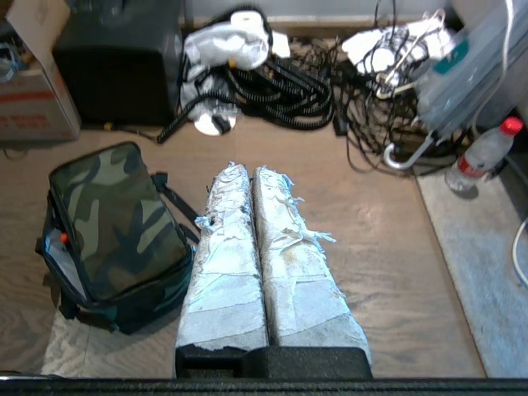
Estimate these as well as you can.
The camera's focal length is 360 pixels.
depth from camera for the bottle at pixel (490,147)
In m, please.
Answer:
0.743 m
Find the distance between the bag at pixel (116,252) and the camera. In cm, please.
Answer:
62.1 cm
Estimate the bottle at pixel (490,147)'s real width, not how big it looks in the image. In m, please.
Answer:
0.065 m
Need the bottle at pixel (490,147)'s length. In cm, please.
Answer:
20.6 cm
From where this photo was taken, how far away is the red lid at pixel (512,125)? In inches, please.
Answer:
27.4 in
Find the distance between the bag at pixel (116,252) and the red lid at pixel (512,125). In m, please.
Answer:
0.793 m
